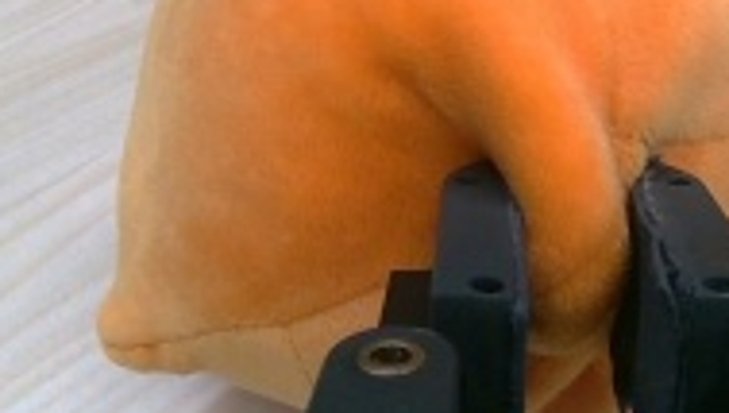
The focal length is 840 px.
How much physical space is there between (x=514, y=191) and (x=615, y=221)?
11mm

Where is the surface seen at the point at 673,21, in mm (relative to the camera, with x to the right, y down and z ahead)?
(35, -21, 90)

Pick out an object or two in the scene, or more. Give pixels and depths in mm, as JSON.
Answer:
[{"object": "orange plush toy", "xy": [487, 55], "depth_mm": 88}]

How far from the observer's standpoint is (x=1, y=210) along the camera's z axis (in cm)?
22.9

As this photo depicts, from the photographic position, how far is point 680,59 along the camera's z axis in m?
0.091

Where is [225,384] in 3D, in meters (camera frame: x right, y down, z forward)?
(-0.029, 0.038, 0.189)

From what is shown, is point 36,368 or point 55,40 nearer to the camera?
point 36,368

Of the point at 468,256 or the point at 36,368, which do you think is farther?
the point at 36,368

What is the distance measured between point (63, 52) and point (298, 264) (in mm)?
188

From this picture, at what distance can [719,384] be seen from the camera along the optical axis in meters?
0.072

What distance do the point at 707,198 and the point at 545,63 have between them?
23mm

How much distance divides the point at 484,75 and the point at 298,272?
0.039 meters

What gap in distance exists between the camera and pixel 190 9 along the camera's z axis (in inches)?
4.33

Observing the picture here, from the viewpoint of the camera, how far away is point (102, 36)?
275 millimetres

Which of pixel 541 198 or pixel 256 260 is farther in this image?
pixel 256 260

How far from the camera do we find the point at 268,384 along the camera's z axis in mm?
133

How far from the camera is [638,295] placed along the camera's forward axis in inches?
3.33

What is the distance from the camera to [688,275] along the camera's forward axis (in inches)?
2.92
